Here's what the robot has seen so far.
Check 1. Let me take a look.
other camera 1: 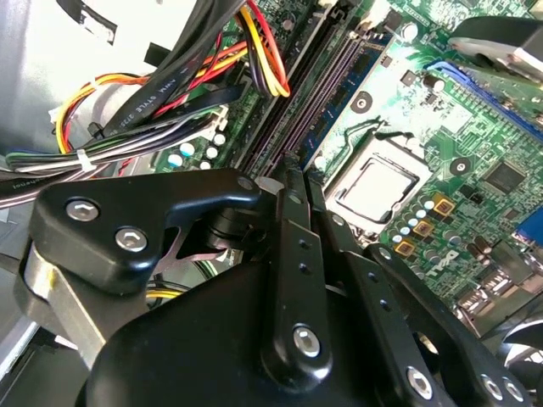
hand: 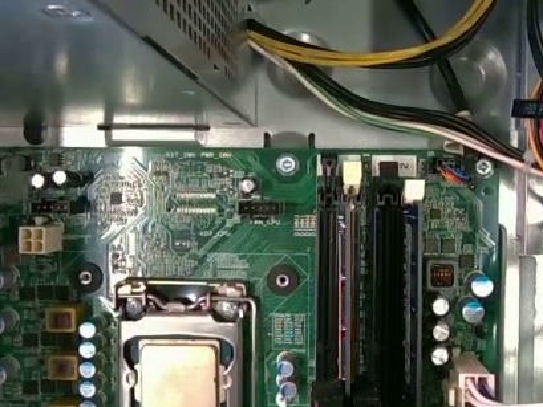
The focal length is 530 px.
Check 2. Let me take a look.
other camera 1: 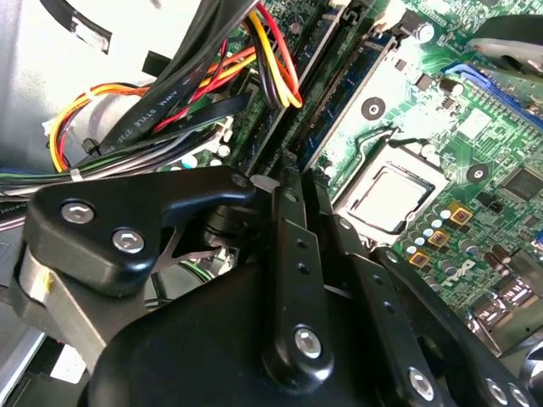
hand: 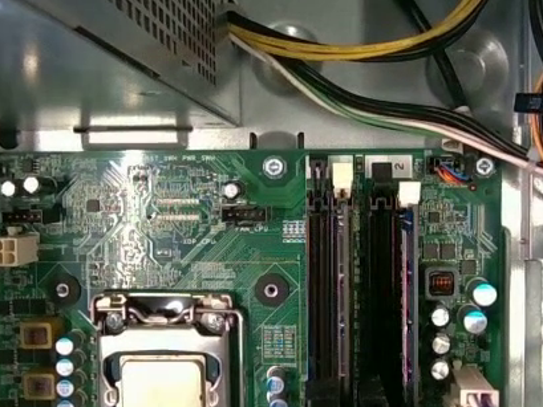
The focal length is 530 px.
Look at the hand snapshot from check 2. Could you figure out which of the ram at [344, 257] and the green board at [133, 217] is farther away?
The green board.
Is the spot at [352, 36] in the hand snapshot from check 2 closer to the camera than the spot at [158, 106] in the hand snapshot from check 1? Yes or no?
No.
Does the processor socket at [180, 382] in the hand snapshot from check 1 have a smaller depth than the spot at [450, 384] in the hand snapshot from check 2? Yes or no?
No.
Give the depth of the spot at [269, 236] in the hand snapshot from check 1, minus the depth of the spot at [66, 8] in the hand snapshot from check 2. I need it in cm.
12.9 centimeters.
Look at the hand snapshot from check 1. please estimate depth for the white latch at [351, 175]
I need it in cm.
17.6 centimeters.
